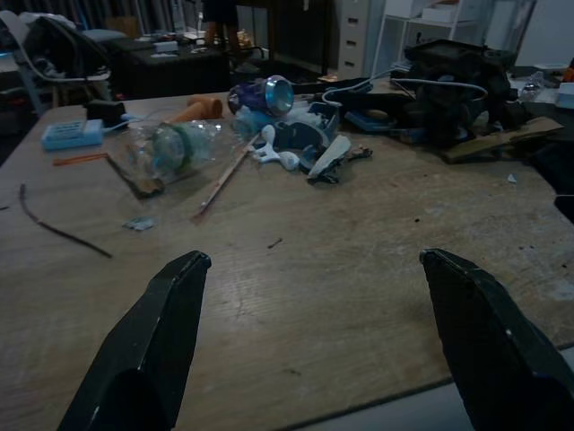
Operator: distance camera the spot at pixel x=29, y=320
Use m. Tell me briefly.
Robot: In this image, the depth of the spot at pixel x=29, y=320 is roughly 0.277 meters.
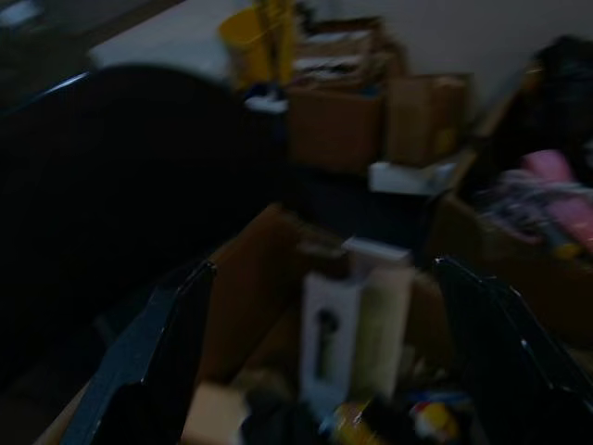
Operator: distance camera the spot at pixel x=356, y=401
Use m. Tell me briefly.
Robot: In this image, the depth of the spot at pixel x=356, y=401 is roughly 0.370 meters.
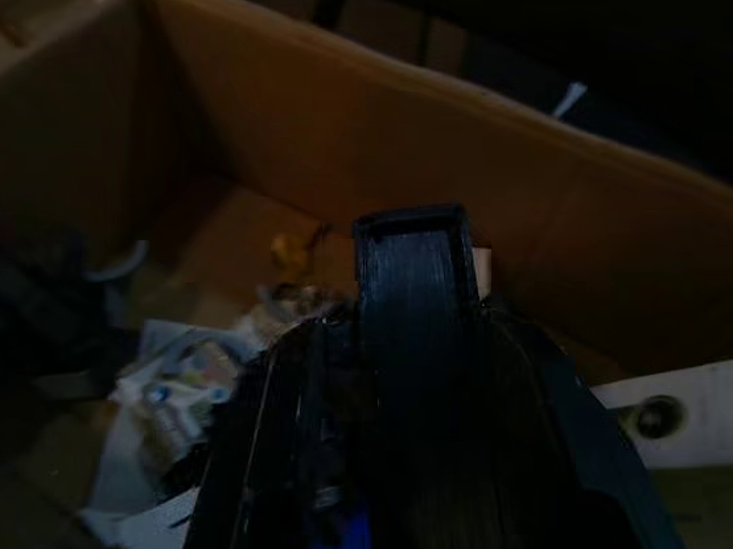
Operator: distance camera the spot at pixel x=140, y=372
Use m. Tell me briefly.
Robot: In this image, the depth of the spot at pixel x=140, y=372 is roughly 0.362 meters.
